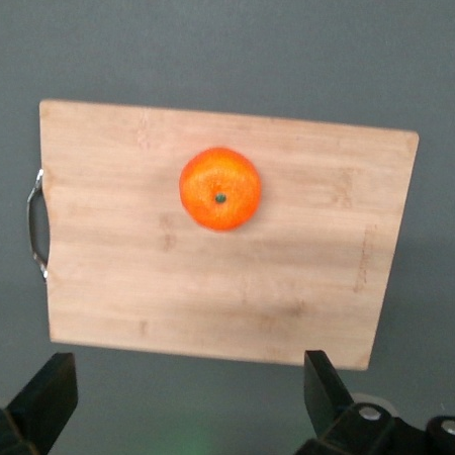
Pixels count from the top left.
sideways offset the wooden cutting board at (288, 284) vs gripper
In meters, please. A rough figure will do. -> 0.08 meters right.
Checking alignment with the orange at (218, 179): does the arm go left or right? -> Right.
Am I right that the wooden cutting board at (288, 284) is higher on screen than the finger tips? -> Yes.
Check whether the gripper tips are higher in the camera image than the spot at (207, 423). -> Yes.
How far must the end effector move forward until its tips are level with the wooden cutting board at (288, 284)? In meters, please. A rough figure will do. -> About 0.21 meters.
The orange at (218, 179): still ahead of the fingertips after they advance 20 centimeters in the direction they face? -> No.
